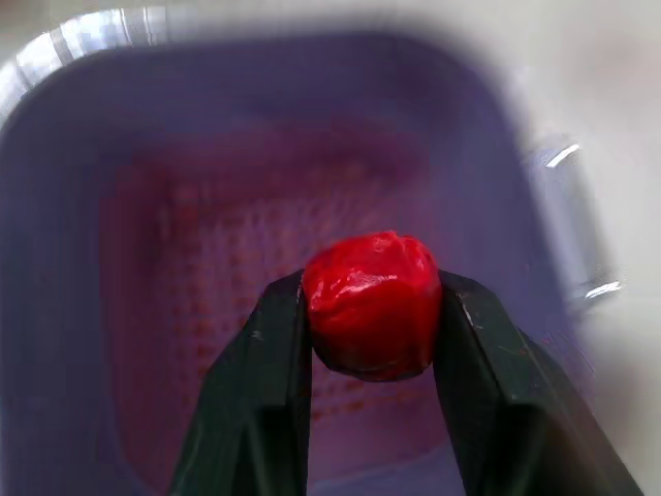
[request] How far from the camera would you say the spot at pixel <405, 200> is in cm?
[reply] 16.5 centimeters
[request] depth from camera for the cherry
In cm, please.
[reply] 7.2 centimeters
